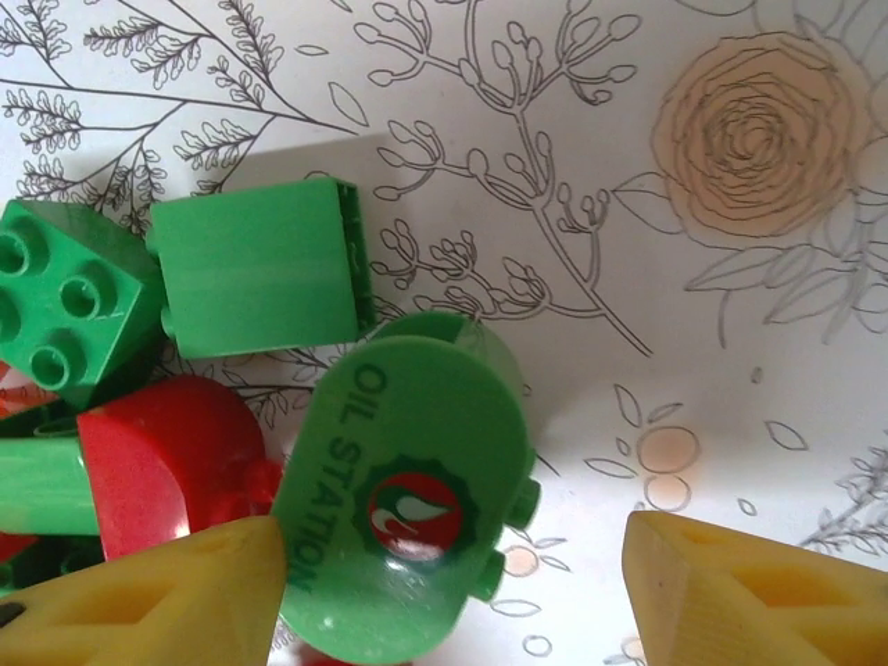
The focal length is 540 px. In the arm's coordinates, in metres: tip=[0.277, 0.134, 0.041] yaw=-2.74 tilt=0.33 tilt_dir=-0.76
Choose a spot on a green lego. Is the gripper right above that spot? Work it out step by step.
Green lego: pixel (267, 271)
Where the gripper would land: (454, 539)
Gap right in the picture ≈ -0.037 m
Gap up in the picture ≈ 0.046 m
Picture right, in the arm's axes = (cos(yaw), sin(yaw)) = (cos(-2.74), sin(-2.74)) = (-0.920, -0.391)
Picture up, in the arm's axes = (-sin(yaw), cos(yaw)) = (0.391, -0.920)
Move = gap right × picture right + gap up × picture up = -0.037 × (-0.920, -0.391) + 0.046 × (0.391, -0.920) = (0.052, -0.028) m
New position = tip + move = (0.277, 0.134) + (0.052, -0.028) = (0.329, 0.106) m
Distance to move = √(0.052² + (-0.028)²) = 0.059 m
Lined up (within 0.02 m)? 0.059 ≥ 0.02, so no
